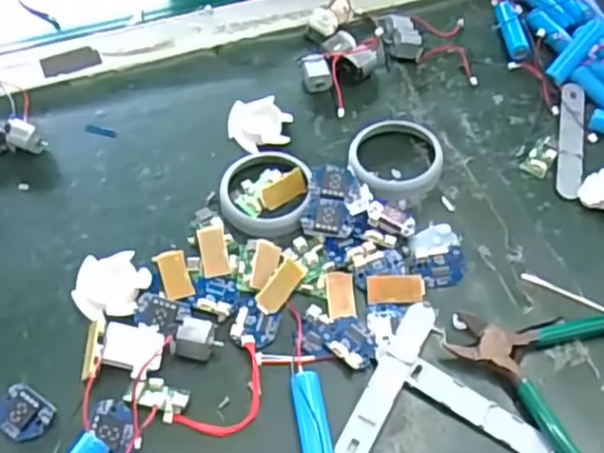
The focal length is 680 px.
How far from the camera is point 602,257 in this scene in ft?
1.292

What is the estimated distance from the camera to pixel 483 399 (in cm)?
34.0

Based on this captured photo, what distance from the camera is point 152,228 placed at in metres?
0.406

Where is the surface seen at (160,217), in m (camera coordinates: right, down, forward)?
(-0.086, -0.005, 0.412)

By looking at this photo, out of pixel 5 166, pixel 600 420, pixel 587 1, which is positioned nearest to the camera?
pixel 600 420

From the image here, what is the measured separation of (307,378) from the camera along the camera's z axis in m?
0.340

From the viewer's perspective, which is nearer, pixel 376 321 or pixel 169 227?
pixel 376 321

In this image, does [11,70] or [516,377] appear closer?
[516,377]

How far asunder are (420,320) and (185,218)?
5.98 inches

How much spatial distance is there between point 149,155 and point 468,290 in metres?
0.215

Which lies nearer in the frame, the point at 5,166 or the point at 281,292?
the point at 281,292

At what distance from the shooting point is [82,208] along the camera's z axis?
16.26 inches

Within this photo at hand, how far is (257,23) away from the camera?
501mm

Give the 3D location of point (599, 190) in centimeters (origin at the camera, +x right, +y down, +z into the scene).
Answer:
(17.8, -2.1, 40.9)

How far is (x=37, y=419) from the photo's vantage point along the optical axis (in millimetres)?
334

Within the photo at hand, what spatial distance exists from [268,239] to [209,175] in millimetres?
64

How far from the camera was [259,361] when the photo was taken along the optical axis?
0.354 m

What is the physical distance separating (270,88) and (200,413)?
230 millimetres

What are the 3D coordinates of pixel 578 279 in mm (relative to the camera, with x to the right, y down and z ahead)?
(156, 30, 386)

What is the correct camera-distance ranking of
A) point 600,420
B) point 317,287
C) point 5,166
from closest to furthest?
1. point 600,420
2. point 317,287
3. point 5,166

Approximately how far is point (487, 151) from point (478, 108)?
0.038 meters

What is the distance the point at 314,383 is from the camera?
339 mm

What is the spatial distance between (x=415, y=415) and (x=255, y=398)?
80 millimetres
